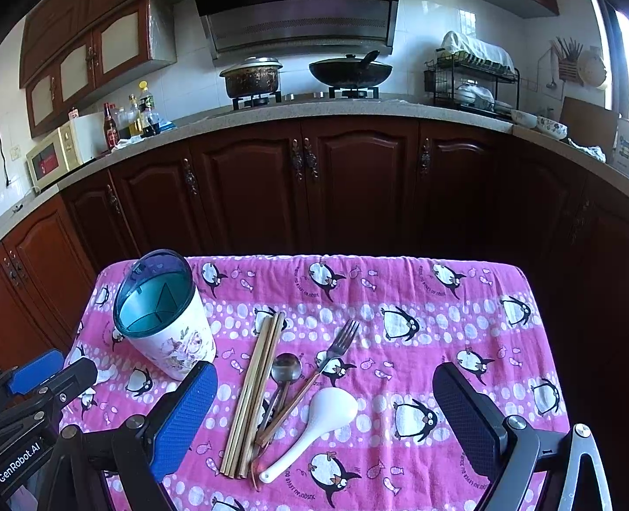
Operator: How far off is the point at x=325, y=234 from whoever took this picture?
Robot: 41.1 inches
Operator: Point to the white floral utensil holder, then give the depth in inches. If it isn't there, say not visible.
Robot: x=165, y=325, 9.9 inches
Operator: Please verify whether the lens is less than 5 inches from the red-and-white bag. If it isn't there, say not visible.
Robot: not visible
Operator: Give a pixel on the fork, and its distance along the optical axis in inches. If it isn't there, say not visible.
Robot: x=330, y=360, 12.9 inches
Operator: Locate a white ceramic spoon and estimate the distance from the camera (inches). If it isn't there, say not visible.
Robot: x=313, y=429, 9.7 inches
